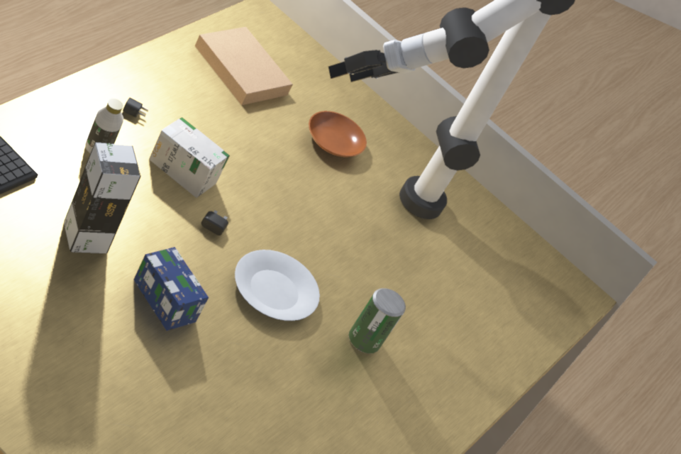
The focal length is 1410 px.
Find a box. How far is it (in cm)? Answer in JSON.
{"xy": [170, 288], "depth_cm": 245.3}
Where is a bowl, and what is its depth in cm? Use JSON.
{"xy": [337, 133], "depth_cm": 303.9}
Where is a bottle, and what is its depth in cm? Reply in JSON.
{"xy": [106, 124], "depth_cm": 264.9}
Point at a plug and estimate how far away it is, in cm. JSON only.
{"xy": [215, 223], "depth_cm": 267.5}
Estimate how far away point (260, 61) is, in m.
3.051
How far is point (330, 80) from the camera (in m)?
3.163
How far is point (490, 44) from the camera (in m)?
4.941
